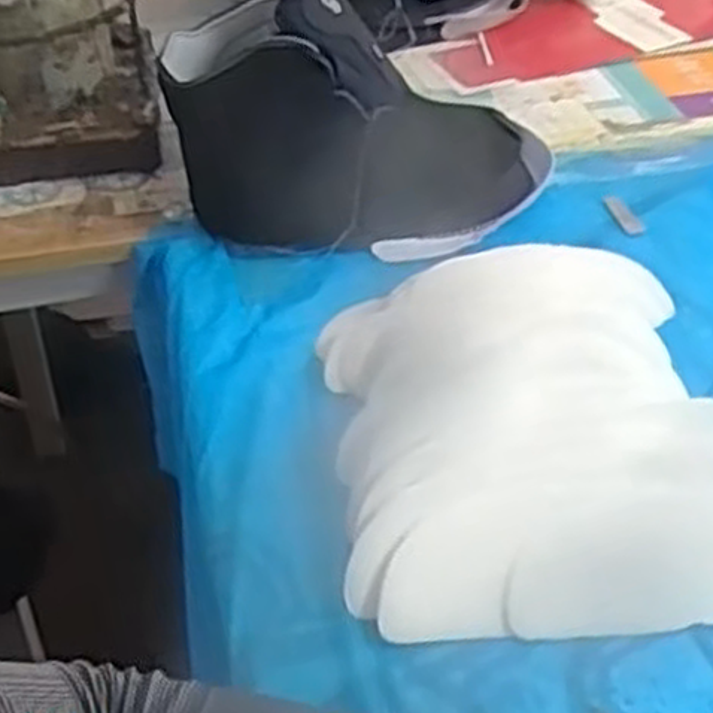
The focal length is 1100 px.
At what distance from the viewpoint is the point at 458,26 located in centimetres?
100.4

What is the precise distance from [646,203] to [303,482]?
36.7cm

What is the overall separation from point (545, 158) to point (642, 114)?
167 mm

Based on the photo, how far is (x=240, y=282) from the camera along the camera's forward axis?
724mm

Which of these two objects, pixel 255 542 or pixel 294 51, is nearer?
pixel 255 542

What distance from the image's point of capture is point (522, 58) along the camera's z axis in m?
1.01

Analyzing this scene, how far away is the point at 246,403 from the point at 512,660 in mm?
217

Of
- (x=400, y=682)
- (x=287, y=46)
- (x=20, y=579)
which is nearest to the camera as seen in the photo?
(x=400, y=682)

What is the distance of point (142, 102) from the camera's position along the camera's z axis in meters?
0.83

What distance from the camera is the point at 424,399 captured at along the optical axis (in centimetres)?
59.2

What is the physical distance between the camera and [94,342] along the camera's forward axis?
1632 mm

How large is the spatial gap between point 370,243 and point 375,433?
0.19 metres

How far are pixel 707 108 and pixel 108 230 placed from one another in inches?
20.28

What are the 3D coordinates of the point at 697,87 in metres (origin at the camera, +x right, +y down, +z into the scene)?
(0.302, -0.238, 0.943)

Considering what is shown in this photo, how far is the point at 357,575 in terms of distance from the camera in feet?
1.74

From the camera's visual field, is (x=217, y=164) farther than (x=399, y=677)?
Yes

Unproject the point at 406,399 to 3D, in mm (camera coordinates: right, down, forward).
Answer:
(28, 22, 601)

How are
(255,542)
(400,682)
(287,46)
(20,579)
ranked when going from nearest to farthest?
(400,682) → (255,542) → (287,46) → (20,579)

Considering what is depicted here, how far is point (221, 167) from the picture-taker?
2.393 ft

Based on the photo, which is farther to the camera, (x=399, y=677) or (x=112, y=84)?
(x=112, y=84)

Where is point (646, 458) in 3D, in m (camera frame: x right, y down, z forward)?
(0.146, 0.051, 0.555)

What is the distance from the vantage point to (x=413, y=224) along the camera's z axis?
0.74 meters

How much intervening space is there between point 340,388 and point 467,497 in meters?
0.13
